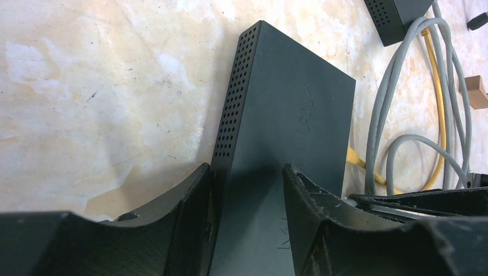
> left or right of the jaws: the wooden block seen at (476, 93)
right
> Along the direction of approach, how far does the wooden block seen at (476, 93) lie ahead of the tips, in centimetres?
22.6
